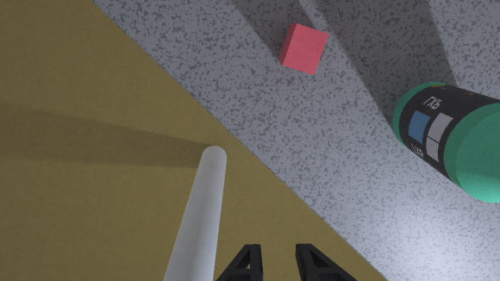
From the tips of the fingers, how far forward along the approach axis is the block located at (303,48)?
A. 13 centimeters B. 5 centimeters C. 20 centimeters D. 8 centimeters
C.
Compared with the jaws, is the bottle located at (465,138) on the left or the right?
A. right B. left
A.
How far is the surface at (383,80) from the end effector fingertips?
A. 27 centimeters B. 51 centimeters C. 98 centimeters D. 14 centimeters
A.
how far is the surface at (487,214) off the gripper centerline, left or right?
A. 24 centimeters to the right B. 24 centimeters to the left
A.
